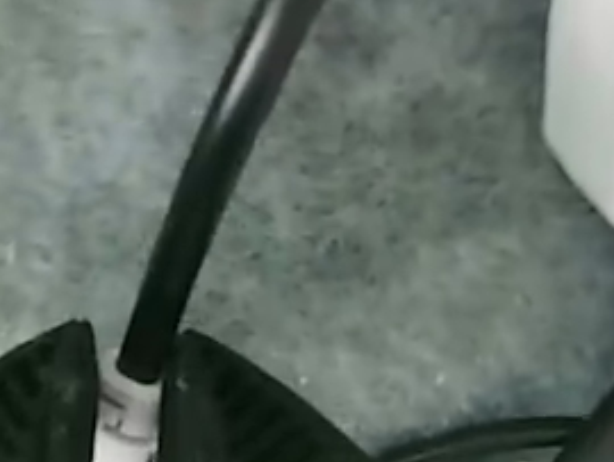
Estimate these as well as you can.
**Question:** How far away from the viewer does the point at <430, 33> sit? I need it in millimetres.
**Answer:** 122 millimetres

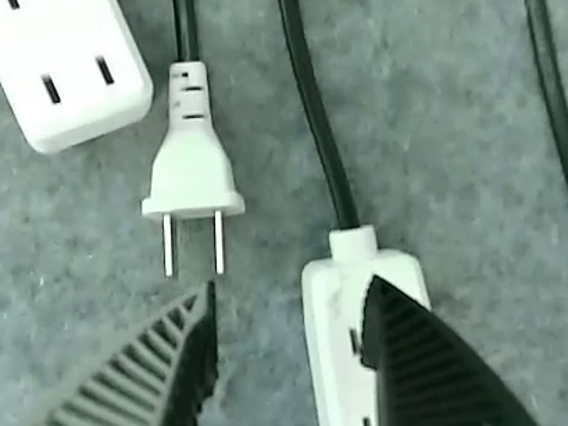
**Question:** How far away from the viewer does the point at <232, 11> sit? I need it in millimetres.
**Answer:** 162 millimetres

